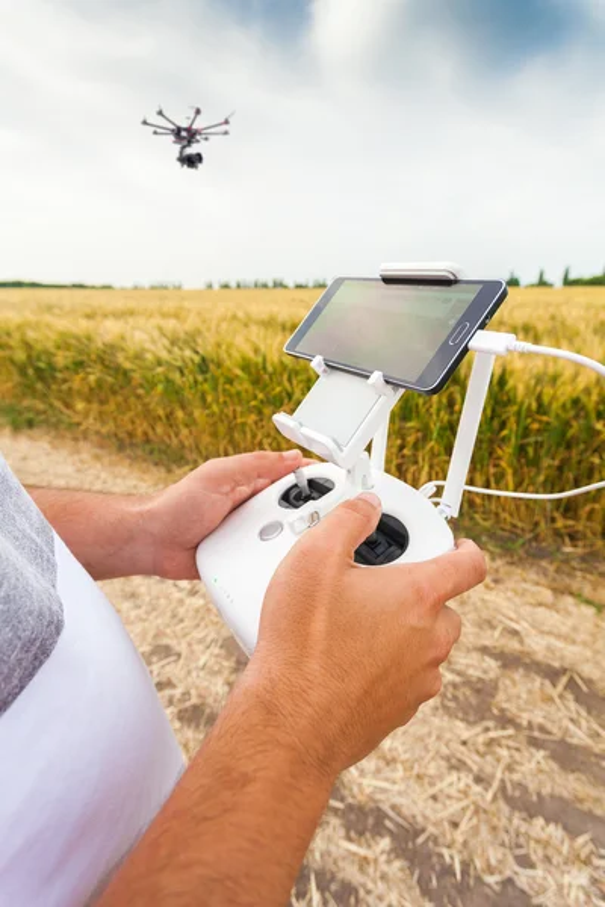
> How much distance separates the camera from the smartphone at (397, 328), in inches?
approx. 15.1in
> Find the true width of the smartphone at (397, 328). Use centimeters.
approx. 6.6cm
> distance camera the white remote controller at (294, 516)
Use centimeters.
approx. 38.2cm
